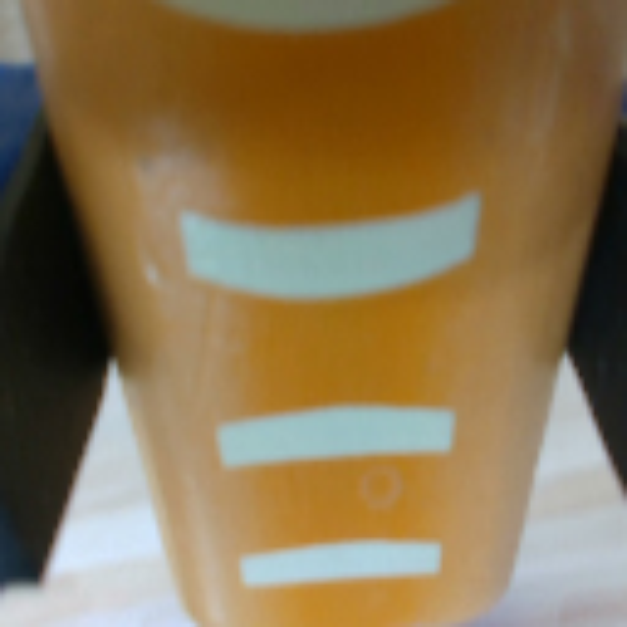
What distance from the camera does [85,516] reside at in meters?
0.36

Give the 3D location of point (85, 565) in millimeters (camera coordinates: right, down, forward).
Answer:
(-145, 121, 387)

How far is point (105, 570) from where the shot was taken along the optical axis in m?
0.39

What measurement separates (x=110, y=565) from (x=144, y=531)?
0.121 ft

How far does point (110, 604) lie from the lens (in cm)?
40.8

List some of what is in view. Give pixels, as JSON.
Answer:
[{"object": "bread", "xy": [330, 320]}]

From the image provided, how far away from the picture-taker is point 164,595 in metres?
0.40

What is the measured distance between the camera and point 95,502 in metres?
0.36

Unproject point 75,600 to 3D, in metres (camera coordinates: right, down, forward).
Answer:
(-0.158, 0.143, 0.405)

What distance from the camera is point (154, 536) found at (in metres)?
0.37

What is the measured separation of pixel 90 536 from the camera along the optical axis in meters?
0.37

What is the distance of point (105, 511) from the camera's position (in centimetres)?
36.1
